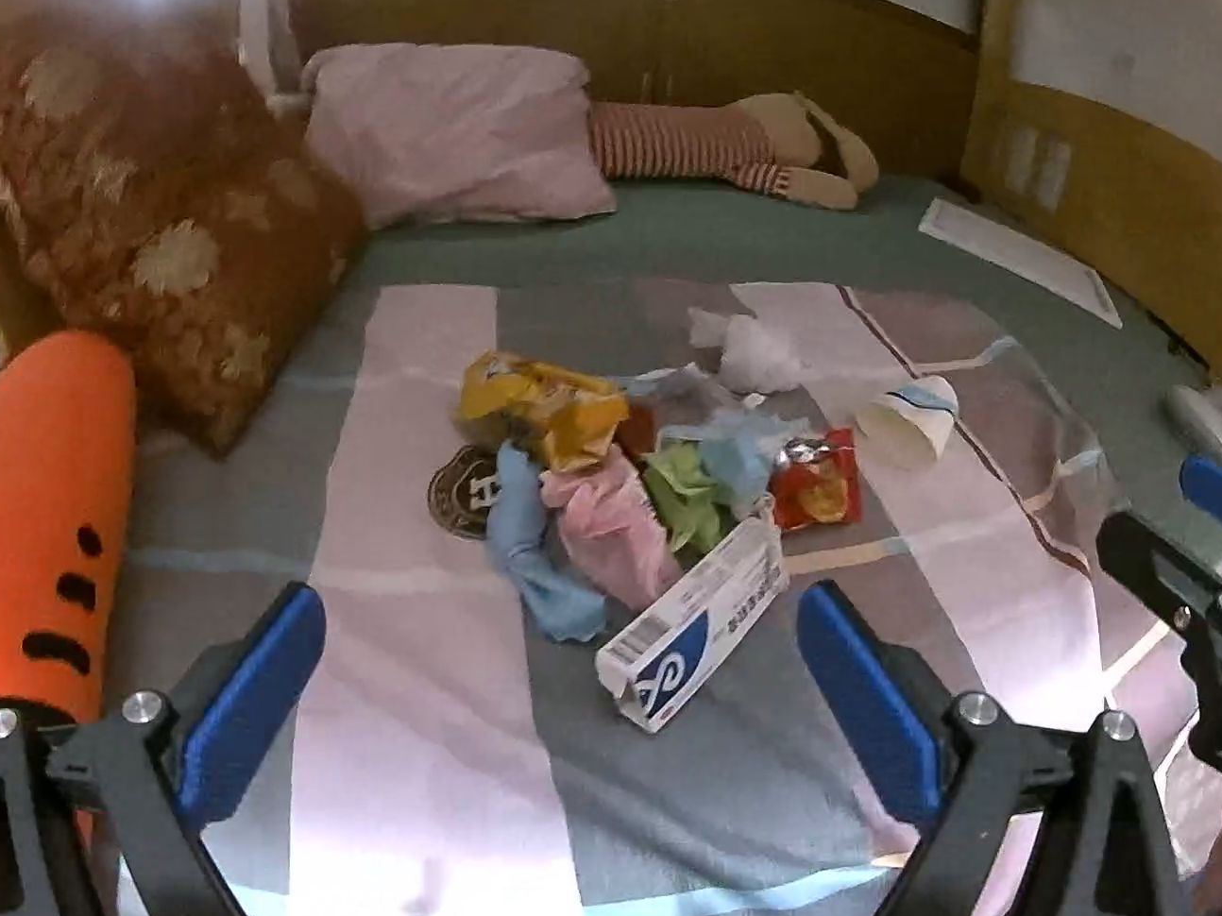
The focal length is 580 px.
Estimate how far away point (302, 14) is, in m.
0.967
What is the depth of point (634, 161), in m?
0.980
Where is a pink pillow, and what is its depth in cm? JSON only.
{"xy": [459, 133], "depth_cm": 78.7}
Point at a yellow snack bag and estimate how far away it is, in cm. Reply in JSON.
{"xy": [539, 407], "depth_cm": 34.6}
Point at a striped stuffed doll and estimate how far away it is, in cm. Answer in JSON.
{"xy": [723, 152], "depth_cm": 100.0}
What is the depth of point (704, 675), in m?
0.271
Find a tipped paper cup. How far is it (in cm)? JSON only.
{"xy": [912, 412], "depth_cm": 40.8}
